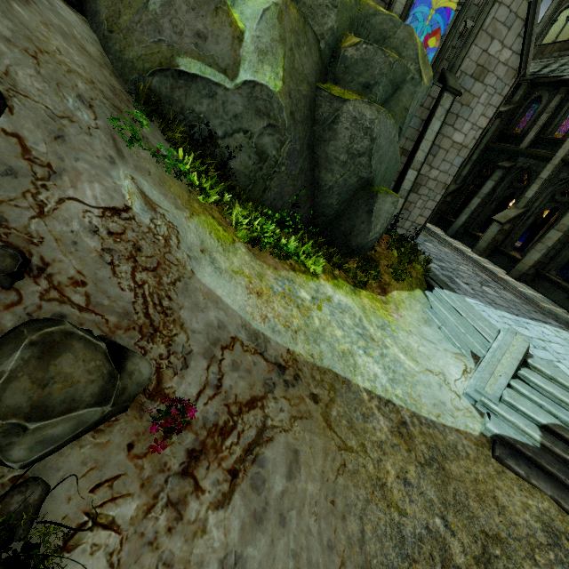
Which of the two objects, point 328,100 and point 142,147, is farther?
point 328,100

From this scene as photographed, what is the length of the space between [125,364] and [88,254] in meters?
1.42

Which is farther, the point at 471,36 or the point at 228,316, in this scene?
the point at 471,36

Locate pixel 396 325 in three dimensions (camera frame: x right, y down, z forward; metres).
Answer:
(3.01, 1.11, 7.66)

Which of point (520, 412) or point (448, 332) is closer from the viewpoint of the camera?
point (520, 412)

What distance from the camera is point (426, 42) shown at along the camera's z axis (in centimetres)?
1262

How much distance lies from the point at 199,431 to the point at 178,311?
1478 millimetres

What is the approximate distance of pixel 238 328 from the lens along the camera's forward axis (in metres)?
4.32

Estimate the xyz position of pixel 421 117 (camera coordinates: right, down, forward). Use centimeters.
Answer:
(550, -667, 1138)

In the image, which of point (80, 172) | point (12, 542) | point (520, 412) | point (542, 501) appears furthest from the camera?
point (520, 412)

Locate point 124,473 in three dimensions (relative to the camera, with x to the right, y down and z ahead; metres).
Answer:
(-1.46, 1.73, 2.60)

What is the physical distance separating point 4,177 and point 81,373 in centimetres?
236

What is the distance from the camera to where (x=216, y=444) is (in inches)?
127

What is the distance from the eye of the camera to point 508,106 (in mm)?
16703

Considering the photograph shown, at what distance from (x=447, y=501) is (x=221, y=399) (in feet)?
13.1

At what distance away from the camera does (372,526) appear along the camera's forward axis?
378cm

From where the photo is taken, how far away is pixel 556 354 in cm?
815

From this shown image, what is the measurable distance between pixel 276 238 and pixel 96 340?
427 centimetres

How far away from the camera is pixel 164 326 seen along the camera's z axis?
3531 mm

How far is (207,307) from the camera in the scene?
412cm

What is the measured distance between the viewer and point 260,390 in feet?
13.1

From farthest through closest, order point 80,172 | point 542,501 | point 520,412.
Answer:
point 520,412
point 542,501
point 80,172

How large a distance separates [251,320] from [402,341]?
175 inches
